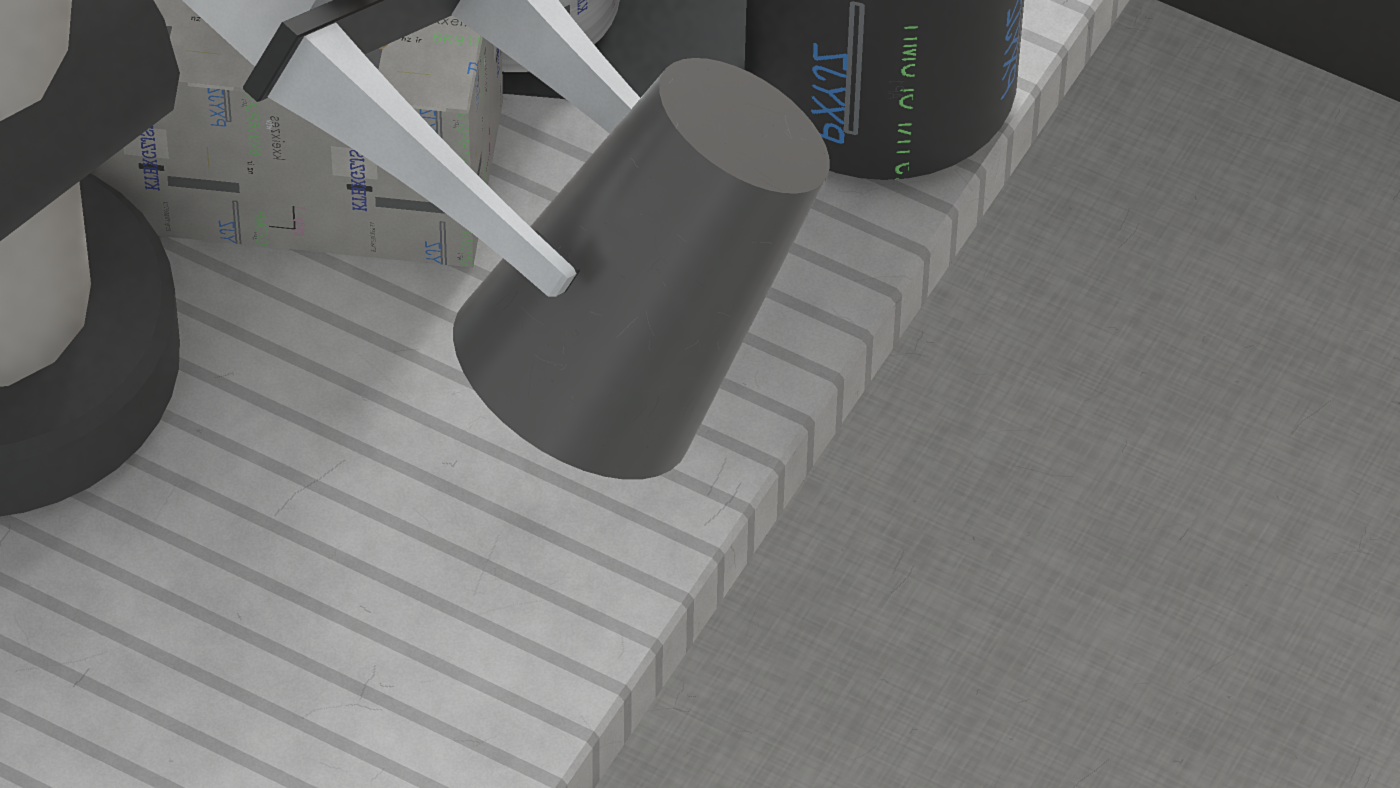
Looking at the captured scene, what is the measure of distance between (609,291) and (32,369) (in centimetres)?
39.4

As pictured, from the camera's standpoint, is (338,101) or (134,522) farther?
(134,522)

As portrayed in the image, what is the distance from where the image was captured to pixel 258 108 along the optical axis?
1.84 metres

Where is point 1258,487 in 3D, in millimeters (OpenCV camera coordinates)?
(265, 44, 2792)

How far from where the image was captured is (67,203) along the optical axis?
178.1 centimetres

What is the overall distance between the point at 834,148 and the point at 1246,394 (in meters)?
0.96

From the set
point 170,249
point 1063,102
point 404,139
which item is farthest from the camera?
point 1063,102

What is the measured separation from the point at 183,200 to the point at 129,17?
152mm

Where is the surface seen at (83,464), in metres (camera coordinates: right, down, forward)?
(-0.191, 0.022, 1.821)

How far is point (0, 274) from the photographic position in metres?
1.77

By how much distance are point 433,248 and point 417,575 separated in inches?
4.81

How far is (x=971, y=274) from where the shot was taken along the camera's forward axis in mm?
2867

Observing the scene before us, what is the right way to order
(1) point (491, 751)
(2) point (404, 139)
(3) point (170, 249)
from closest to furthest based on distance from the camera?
(2) point (404, 139), (1) point (491, 751), (3) point (170, 249)

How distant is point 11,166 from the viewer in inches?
67.76

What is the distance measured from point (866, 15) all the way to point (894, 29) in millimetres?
11

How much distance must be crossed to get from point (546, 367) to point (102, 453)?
0.37 m

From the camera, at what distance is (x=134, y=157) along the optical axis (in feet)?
6.12

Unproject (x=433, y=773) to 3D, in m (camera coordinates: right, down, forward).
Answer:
(-0.080, 0.114, 1.774)

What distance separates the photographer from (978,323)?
2849mm

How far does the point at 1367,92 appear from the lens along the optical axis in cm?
294.0

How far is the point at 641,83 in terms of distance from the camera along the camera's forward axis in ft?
6.35

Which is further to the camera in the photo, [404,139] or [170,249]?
[170,249]
